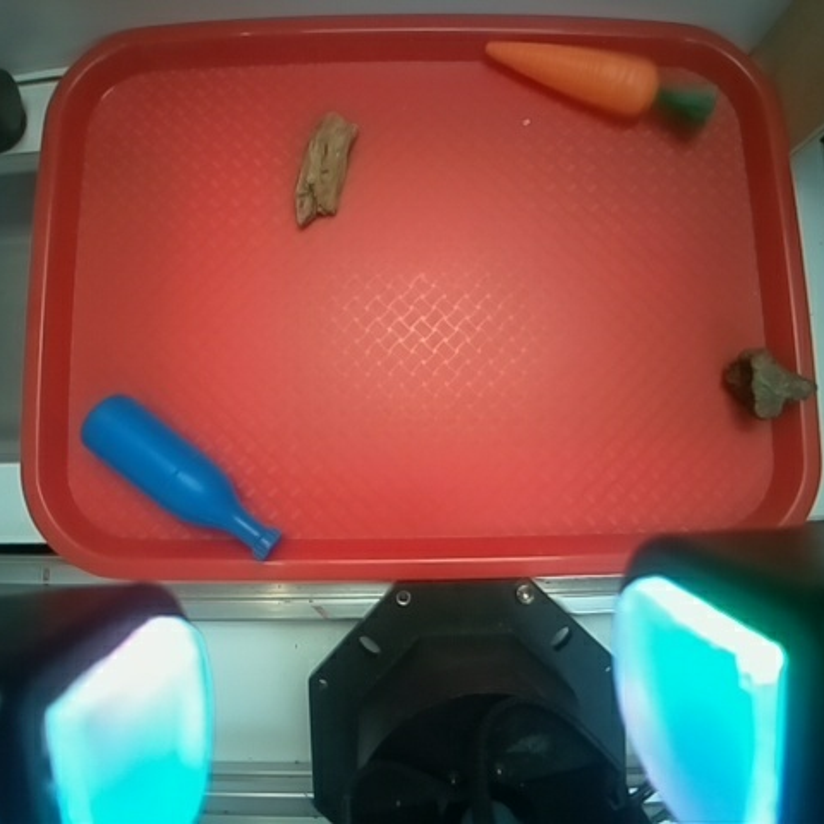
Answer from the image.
Query: From the camera's view, the space between the blue bottle at (170, 471) and the toy carrot lies on which side of the toy carrot, left or right?
Result: Left
Query: Which side of the blue bottle at (170, 471) is the inner side, facing the toy carrot, in the image, right or left?
Result: Right
